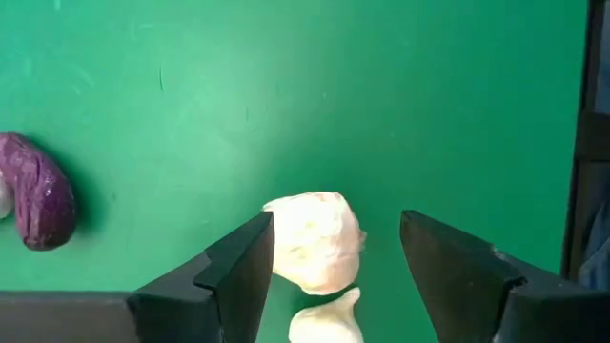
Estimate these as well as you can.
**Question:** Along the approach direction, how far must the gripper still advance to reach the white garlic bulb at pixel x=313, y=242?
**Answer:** roughly 0.8 centimetres

